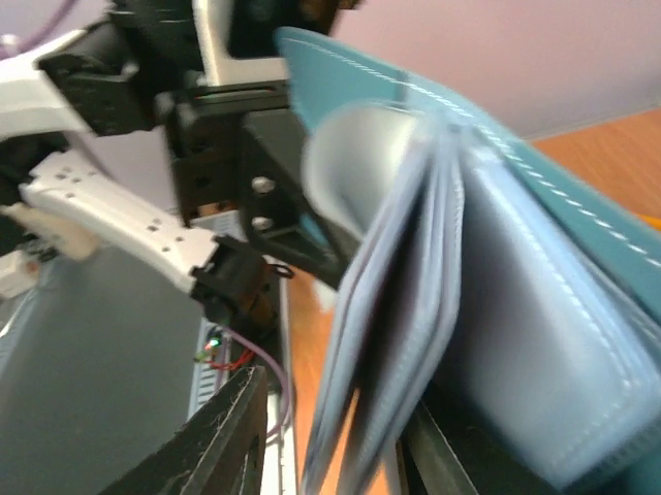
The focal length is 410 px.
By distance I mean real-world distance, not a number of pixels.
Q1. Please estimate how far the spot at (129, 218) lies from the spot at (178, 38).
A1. Roughly 27.1 centimetres

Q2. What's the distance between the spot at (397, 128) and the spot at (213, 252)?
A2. Roughly 36.9 centimetres

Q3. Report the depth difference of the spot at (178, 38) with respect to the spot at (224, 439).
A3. Roughly 14.0 centimetres

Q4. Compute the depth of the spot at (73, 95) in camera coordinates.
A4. Roughly 25.1 centimetres

